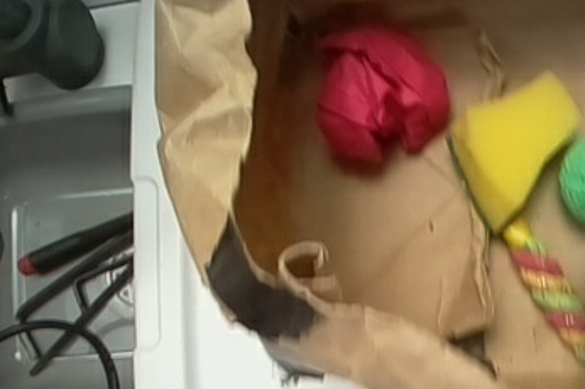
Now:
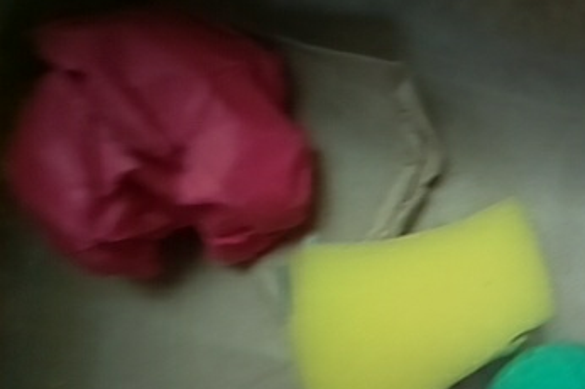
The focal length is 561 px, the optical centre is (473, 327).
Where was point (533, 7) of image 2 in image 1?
out of view
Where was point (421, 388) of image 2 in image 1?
[532, 163]
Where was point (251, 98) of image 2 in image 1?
[421, 55]
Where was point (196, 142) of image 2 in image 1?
[407, 76]
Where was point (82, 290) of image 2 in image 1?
[333, 188]
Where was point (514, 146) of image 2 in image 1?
[537, 58]
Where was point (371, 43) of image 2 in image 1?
[452, 25]
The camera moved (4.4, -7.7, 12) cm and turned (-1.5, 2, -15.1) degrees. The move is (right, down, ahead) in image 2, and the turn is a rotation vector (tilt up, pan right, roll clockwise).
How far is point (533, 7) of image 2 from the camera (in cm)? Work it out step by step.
Same point in image 1: out of view, so can't triangulate
Estimated depth ≈ 12.3 cm
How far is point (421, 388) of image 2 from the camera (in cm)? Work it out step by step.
Same point in image 1: (532, 163)
Lens distortion: small
With the camera's turn undone = (532, 163) rotated by (1.5, -2, 15.1) degrees = (556, 166)
Disparity in y = 166 - 388 = -222 px
Pixels from centre = 166 - 327 = -161 px
Depth = (focal length × move down - pixels from centre × move ahead) / disparity = (561 × (-7.7) - (-161) × 12) / (-222) = (-4319.7 - (-1932)) / (-222) = -2387.7 / (-222) = 10.8 cm
